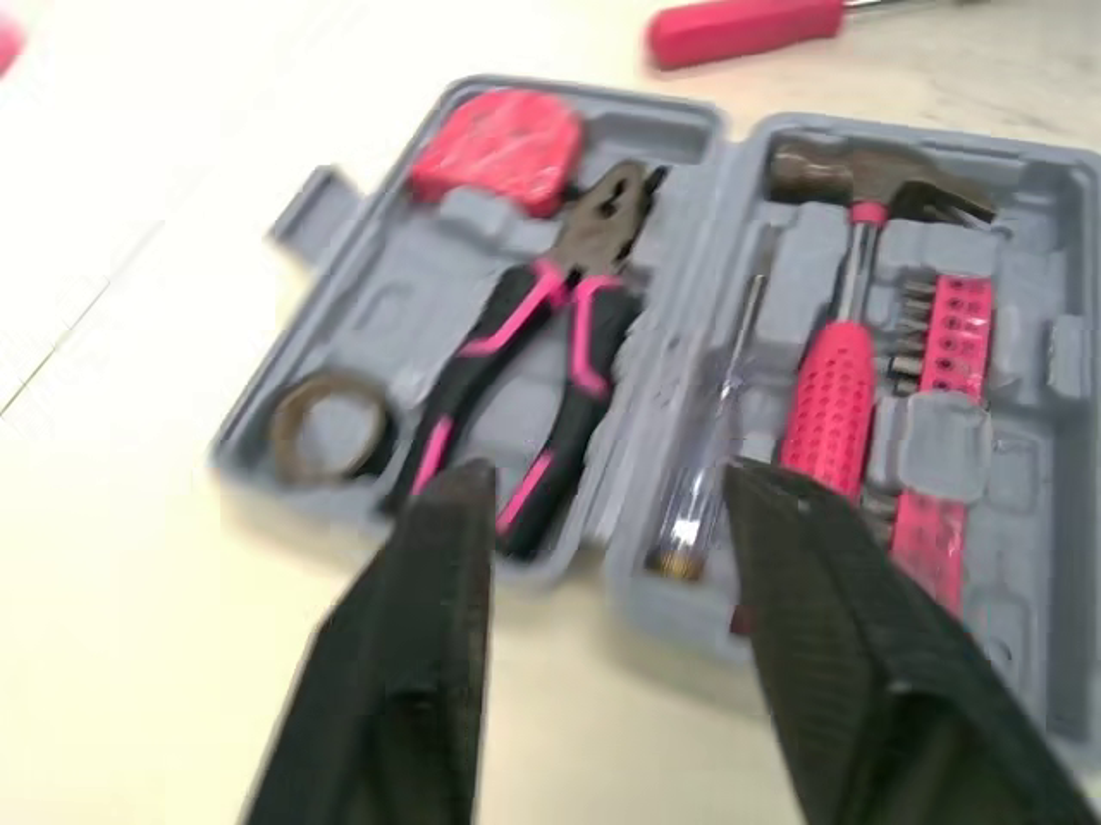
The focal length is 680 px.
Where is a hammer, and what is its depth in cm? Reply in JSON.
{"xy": [881, 184], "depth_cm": 23.0}
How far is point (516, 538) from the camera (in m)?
0.184
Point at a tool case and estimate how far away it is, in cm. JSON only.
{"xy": [406, 270], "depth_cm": 24.7}
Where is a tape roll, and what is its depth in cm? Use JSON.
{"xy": [331, 385], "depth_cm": 22.2}
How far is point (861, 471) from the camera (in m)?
0.186
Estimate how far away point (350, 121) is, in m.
0.309
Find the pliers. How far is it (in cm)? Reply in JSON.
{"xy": [575, 275], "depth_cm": 23.2}
